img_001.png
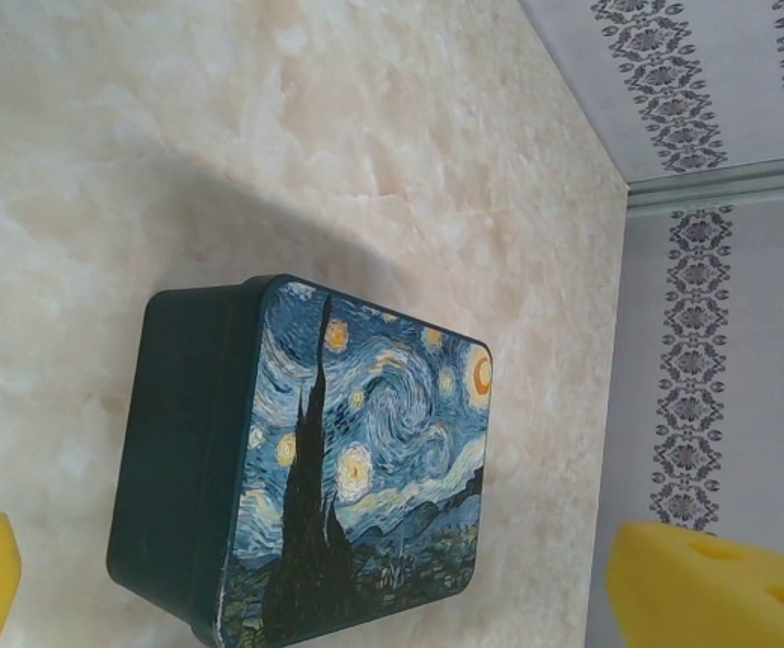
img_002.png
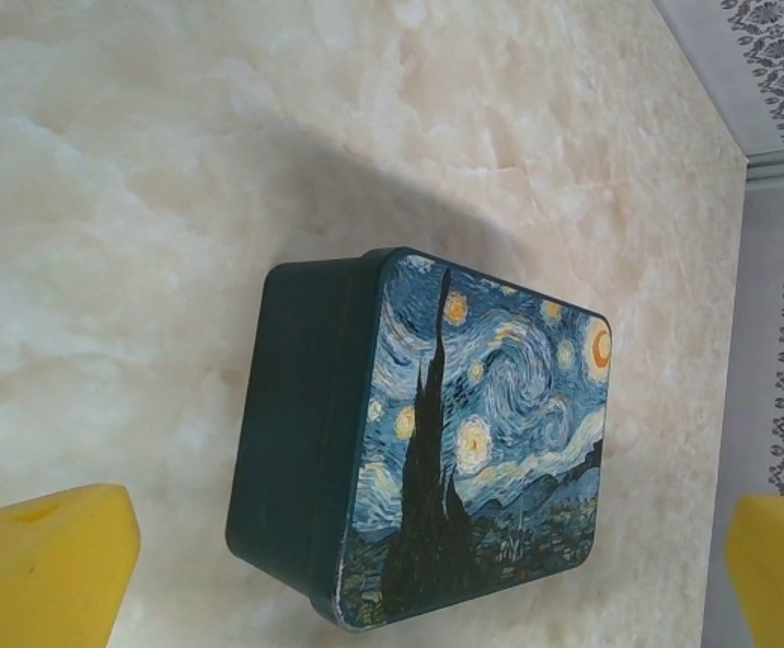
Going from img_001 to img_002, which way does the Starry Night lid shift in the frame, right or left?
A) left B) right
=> B) right
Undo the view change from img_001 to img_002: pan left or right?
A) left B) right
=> B) right
